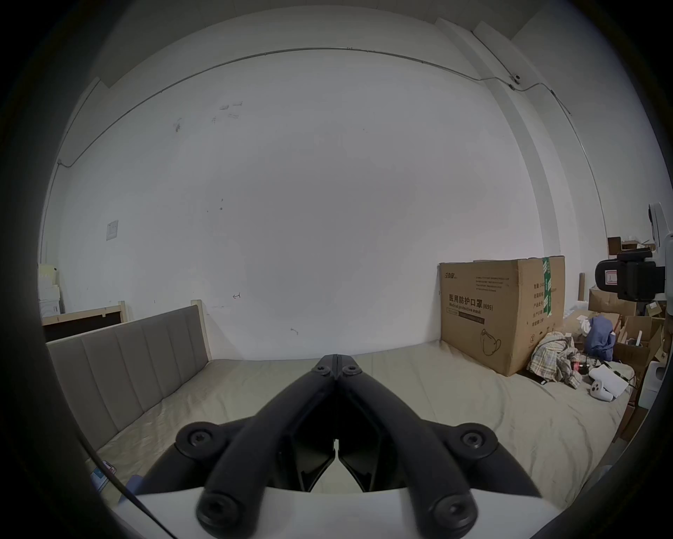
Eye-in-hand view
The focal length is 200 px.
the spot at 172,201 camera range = 1041 millimetres
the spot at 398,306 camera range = 1145 millimetres
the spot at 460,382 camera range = 628 millimetres
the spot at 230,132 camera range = 1074 millimetres
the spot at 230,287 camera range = 1076 millimetres
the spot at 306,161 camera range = 1112 millimetres
